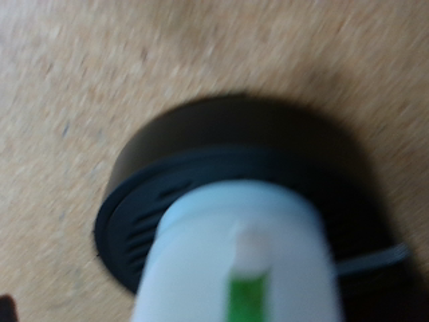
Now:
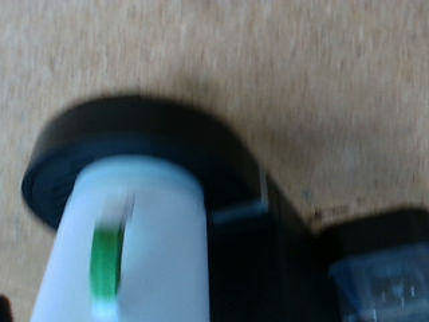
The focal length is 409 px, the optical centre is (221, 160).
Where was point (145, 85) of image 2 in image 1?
[256, 78]
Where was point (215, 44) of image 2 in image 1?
[358, 12]
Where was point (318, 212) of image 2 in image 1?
out of view
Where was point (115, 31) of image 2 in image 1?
out of view
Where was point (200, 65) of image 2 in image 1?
[333, 45]
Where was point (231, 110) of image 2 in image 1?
[364, 114]
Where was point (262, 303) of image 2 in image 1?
out of view
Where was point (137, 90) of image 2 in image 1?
[244, 87]
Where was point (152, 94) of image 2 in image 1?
[262, 92]
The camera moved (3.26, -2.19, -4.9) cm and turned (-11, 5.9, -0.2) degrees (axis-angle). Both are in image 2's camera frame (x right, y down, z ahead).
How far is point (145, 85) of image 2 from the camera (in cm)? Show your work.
Same point in image 1: (256, 78)
Lens distortion: small
With the camera's turn undone = (256, 78) rotated by (11, -5.9, 0.2) degrees = (215, -8)
Disparity in y = -8 - 85 = -93 px
Pixels from centre = -8 - 160 = -168 px
Depth = (focal length · move down - pixels from centre · move ahead) / disparity = (409 · (-2.19) - (-168) · (-4.9)) / (-93) = (-895.71 - 823.2) / (-93) = -1718.91 / (-93) = 18.5 cm
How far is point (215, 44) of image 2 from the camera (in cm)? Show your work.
Same point in image 1: (358, 12)
Lens distortion: small
With the camera's turn undone = (358, 12) rotated by (11, -5.9, 0.2) degrees = (324, -78)
Disparity in y = -78 - 44 = -122 px
Pixels from centre = -78 - 160 = -238 px
Depth = (focal length · move down - pixels from centre · move ahead) / disparity = (409 · (-2.19) - (-238) · (-4.9)) / (-122) = (-895.71 - 1166.2) / (-122) = -2061.91 / (-122) = 16.9 cm
